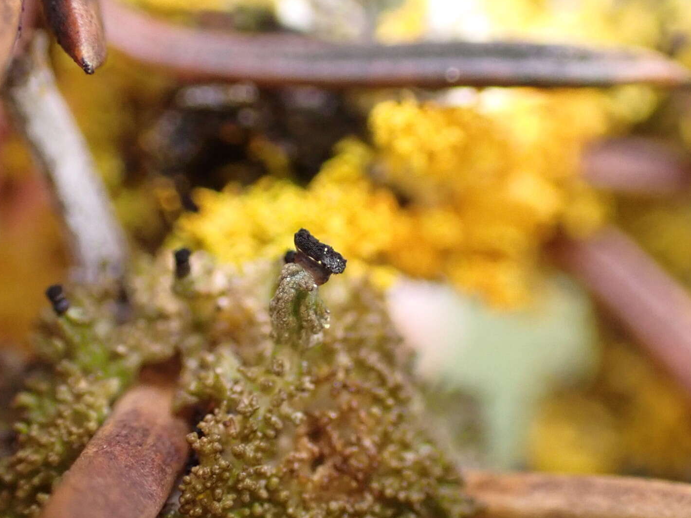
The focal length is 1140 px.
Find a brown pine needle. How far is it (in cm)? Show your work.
Pixel: (375, 60)
Endpoints: (112, 40), (686, 76)
Size in the image = √((686 − 112)² + (76 − 40)²) = 575 px
Physical size ≈ 1.2 cm
Depth = focal length × physical size / size in the image = 1140 × 1.2 / 575 = 2.4 cm
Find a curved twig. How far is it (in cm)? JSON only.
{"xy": [64, 164], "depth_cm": 2.2}
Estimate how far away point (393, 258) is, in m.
0.03
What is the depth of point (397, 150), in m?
0.02
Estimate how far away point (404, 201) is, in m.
0.03
